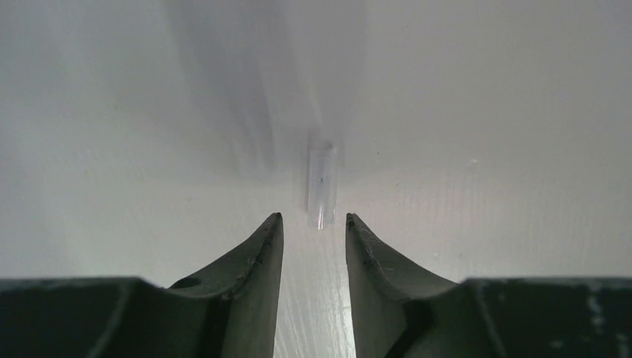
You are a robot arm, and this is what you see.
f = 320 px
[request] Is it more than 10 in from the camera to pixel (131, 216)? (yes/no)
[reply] No
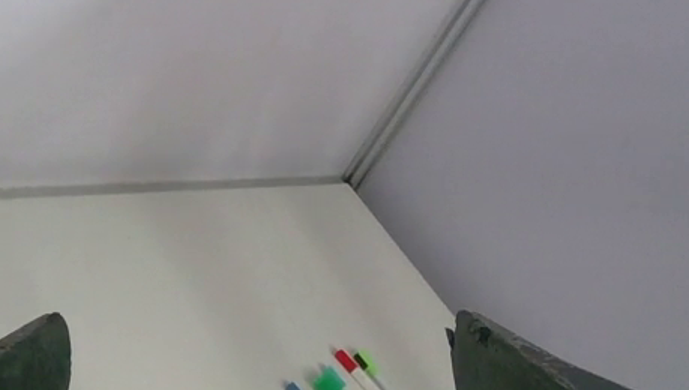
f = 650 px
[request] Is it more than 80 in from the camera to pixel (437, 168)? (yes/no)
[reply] No
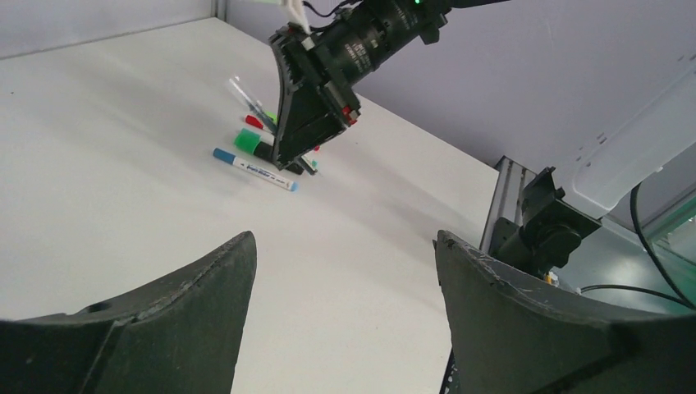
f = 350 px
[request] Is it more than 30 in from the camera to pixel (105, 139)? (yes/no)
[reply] No
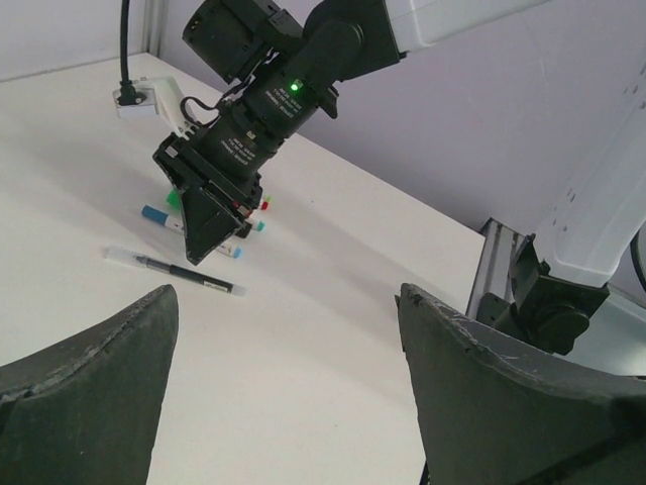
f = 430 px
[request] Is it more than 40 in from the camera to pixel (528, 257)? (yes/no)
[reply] No
